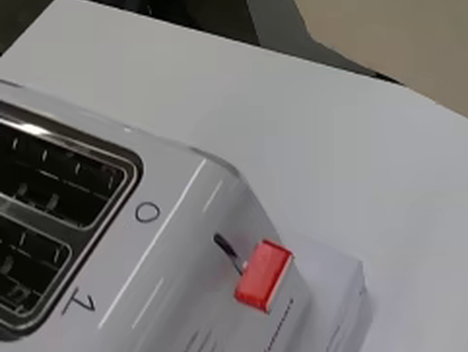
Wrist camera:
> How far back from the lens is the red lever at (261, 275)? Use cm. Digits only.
32
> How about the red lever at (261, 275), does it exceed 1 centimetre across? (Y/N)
Y
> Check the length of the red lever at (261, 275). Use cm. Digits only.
4
